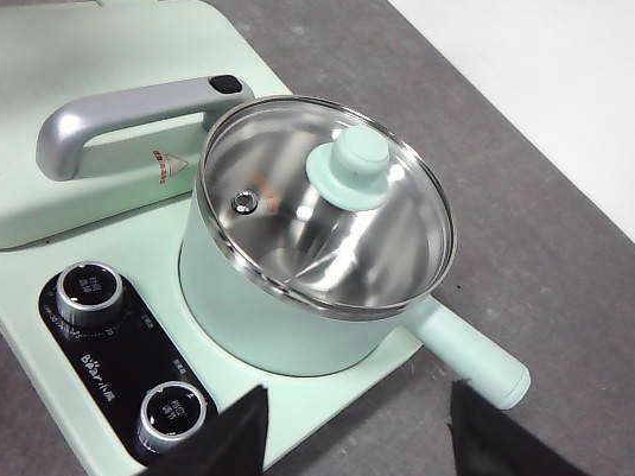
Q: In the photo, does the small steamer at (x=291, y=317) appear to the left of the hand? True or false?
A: True
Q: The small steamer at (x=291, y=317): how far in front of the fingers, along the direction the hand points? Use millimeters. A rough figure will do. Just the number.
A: 149
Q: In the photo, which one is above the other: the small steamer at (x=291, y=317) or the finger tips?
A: The small steamer at (x=291, y=317)
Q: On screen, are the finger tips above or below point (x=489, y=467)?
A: Above
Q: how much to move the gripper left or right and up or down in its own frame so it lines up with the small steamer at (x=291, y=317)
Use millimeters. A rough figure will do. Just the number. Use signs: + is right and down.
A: (-36, 51)
